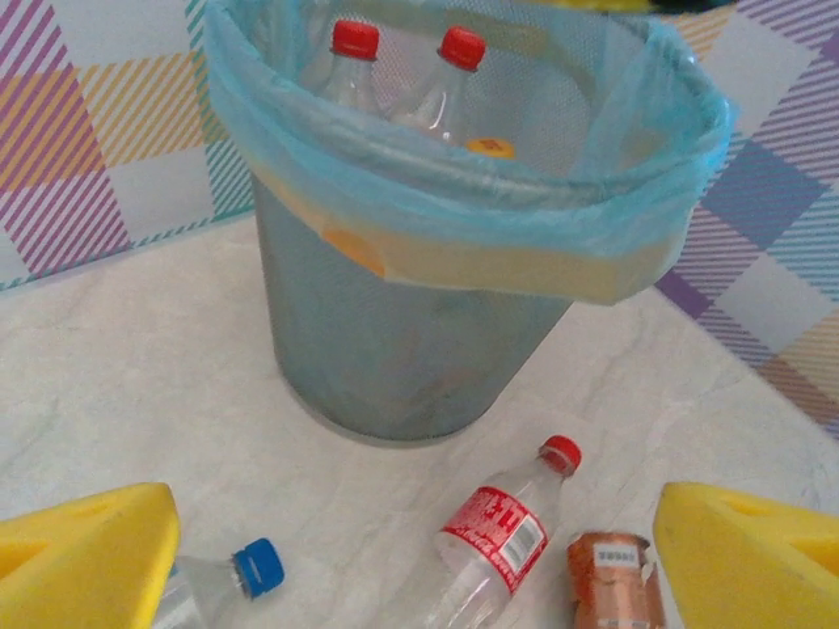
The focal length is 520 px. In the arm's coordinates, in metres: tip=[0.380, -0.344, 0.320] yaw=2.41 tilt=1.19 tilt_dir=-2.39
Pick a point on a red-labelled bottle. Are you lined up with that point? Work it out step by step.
Red-labelled bottle: at (496, 531)
Going straight down, the gripper lands: below the image
Gap right in the image ≈ 0.102 m
Gap up in the image ≈ 0.078 m
Image right, in the arm's axes = (cos(yaw), sin(yaw)) = (cos(2.41), sin(2.41)) = (-0.744, 0.668)
Image up, in the arm's axes = (-sin(yaw), cos(yaw)) = (-0.668, -0.744)
Move = gap right × image right + gap up × image up = 0.102 × (-0.744, 0.668) + 0.078 × (-0.668, -0.744) = (-0.128, 0.010) m
Goal = tip + move = (0.380, -0.344) + (-0.128, 0.010) = (0.252, -0.334) m
Distance to move = √((-0.128)² + 0.010²) = 0.128 m
Lined up (within 0.02 m)? 0.128 ≥ 0.02, so no
